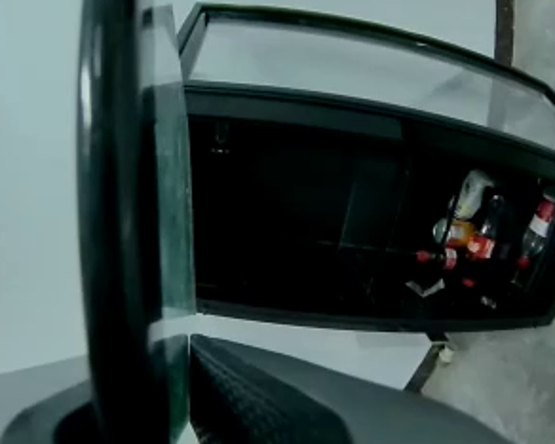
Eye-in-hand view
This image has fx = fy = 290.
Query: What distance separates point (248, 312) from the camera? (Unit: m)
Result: 0.527 metres.
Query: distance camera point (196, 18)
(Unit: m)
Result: 0.482 metres.
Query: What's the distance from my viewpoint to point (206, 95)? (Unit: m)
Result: 0.339 metres.
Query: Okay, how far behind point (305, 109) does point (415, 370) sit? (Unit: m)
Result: 0.746 metres.
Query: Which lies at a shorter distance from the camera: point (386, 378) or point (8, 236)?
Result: Point (8, 236).
